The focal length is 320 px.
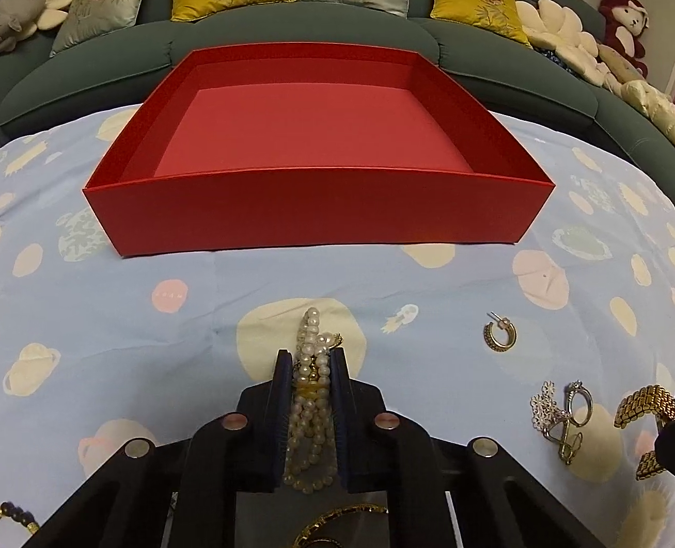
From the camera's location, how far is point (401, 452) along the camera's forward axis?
0.216 ft

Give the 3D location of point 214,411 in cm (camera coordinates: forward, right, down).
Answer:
(10.9, -4.7, 5.3)

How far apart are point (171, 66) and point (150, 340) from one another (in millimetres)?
811

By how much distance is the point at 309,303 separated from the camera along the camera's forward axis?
14.2cm

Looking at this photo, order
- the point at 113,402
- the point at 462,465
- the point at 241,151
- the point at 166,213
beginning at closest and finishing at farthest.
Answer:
the point at 462,465 < the point at 113,402 < the point at 166,213 < the point at 241,151

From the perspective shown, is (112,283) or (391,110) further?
(391,110)

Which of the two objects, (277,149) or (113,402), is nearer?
(113,402)

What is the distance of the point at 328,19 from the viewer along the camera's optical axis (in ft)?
2.142

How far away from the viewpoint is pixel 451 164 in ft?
0.742

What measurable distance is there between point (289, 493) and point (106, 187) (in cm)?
14.4

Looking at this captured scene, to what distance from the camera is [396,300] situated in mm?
148

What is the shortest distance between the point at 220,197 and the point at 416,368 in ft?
0.362

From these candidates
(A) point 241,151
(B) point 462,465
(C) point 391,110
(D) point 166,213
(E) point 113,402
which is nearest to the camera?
(B) point 462,465

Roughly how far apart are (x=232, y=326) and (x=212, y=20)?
94.4 centimetres

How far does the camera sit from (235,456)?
0.067 meters

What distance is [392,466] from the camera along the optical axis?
0.066 metres

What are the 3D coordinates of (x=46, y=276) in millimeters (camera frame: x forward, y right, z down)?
(133, -174, 0)

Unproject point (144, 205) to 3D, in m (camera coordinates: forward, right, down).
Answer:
(0.121, -0.084, -0.031)

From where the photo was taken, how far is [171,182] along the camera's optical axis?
115 mm

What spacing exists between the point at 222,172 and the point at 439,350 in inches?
4.66

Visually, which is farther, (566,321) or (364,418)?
(566,321)

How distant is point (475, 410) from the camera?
120 mm

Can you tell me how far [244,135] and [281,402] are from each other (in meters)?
0.205
